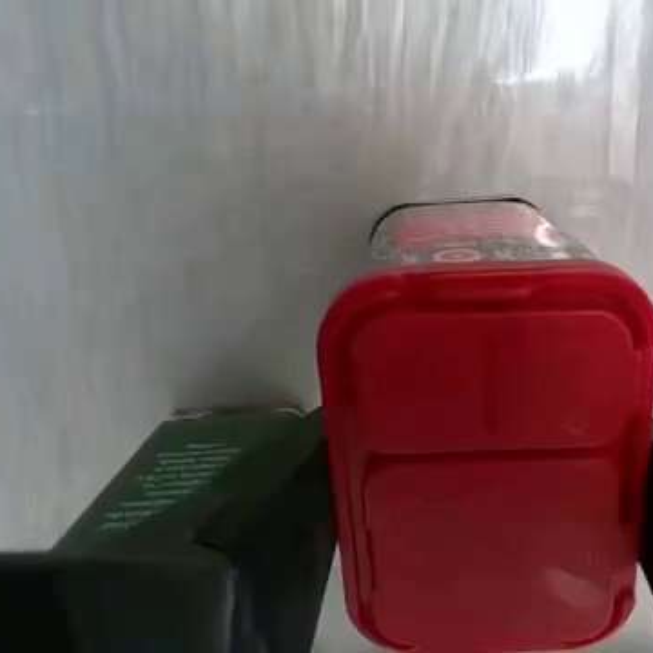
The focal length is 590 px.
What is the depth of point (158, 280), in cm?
15.5
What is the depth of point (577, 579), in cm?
8.9
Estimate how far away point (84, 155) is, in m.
0.14
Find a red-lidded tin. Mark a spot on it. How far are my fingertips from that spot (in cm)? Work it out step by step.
Where the fingertips would meet: pixel (473, 431), depth: about 10.9 cm
Red-lidded tin: pixel (490, 336), depth: about 7.7 cm
Forward = object depth - fingertip depth = 7.7 - 10.9 = -3.2 cm
Right of the fingertips: about -0.1 cm
Down from the fingertips: about -1.8 cm
Straight-line distance = sqrt(forward^2 + right^2 + down^2) = sqrt((-3.2)^2 + (-0.1)^2 + (-1.8)^2) = 3.7 cm
